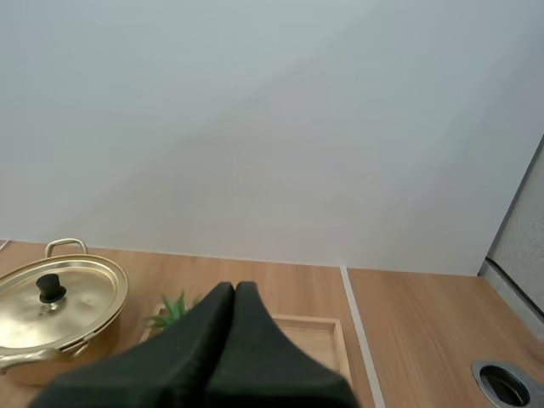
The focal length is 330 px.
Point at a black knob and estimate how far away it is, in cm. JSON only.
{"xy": [53, 292], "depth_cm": 41.1}
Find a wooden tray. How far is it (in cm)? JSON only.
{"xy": [318, 336], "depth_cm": 50.1}
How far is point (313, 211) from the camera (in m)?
0.606
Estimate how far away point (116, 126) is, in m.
0.525
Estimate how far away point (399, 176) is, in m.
0.577
